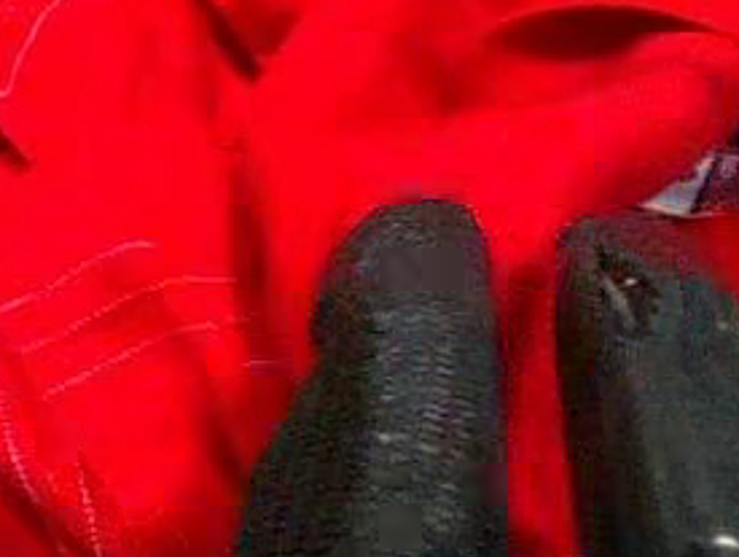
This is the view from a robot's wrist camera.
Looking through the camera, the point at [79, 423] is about 12.6 centimeters away.
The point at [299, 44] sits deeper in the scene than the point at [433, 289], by 11.3 centimeters.
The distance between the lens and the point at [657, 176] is 14.2 centimeters.
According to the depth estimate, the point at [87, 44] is 19.6 centimeters from the camera.
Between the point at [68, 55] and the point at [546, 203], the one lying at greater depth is the point at [68, 55].
